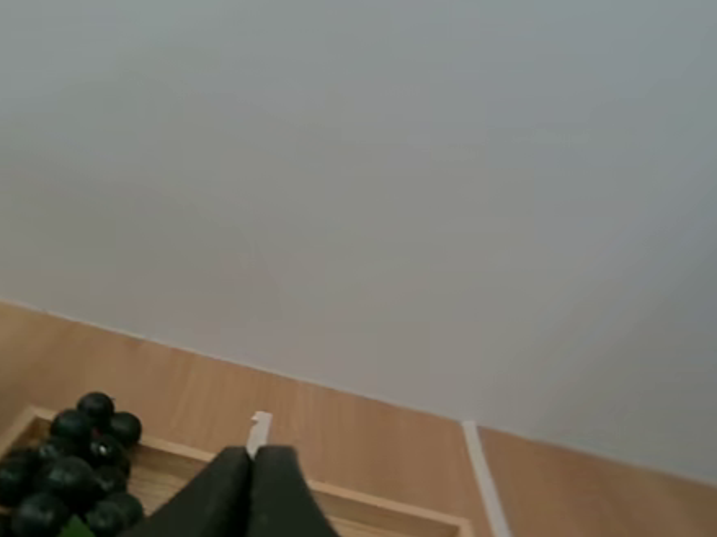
Give the depth of the spot at 103,513 relative to the camera.
A) 0.117 meters
B) 0.245 meters
B
distance from the spot at 12,142 to the spot at 149,208?
A) 0.105 meters
B) 0.060 meters
A
What depth would a depth sensor at the camera report for the spot at 149,208?
A) 0.462 meters
B) 0.317 meters
C) 0.672 meters
D) 0.218 meters
A
what depth is the spot at 423,240 at
A) 0.473 meters
B) 0.223 meters
A
Let me check the distance from the spot at 423,240 to the spot at 195,413.
A) 0.143 meters
B) 0.205 meters
B
